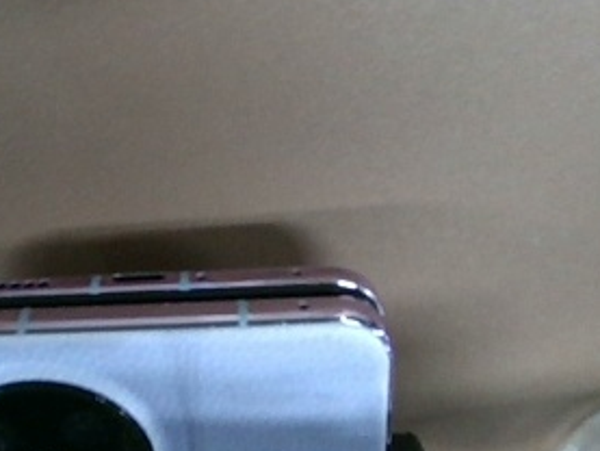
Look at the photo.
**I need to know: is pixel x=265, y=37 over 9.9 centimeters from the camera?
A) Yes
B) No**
A

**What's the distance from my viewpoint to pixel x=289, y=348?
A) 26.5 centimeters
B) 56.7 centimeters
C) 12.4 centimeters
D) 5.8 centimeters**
C

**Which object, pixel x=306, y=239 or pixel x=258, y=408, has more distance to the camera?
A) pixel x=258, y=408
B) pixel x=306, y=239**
B

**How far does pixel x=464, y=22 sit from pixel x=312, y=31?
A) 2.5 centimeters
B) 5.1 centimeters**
A

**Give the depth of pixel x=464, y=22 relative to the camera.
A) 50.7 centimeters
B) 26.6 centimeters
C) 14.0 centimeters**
C

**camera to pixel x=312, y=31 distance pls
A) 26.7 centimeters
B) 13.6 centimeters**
B

